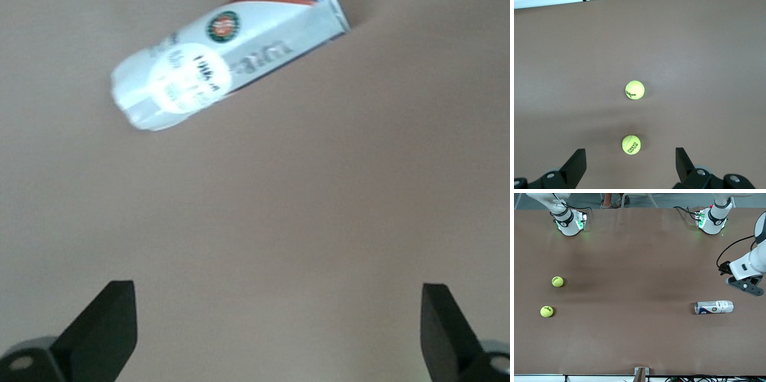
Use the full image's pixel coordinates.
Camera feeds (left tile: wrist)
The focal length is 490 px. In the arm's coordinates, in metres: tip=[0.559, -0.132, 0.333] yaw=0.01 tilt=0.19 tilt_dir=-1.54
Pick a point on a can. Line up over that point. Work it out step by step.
Can: at (228, 62)
Where the gripper would land: (296, 96)
Gap right in the picture ≈ -0.055 m
Gap up in the picture ≈ 0.046 m
Picture right, in the arm's axes = (cos(yaw), sin(yaw)) = (cos(0.01), sin(0.01)) = (1.000, 0.010)
Picture up, in the arm's axes = (-sin(yaw), cos(yaw)) = (-0.010, 1.000)
Move = gap right × picture right + gap up × picture up = -0.055 × (1.000, 0.010) + 0.046 × (-0.010, 1.000) = (-0.055, 0.045) m
New position = tip + move = (0.559, -0.132) + (-0.055, 0.045) = (0.504, -0.087) m
Length of the move = √((-0.055)² + 0.045²) = 0.071 m
Lined up already (within 0.02 m)? 0.071 ≥ 0.02, so no
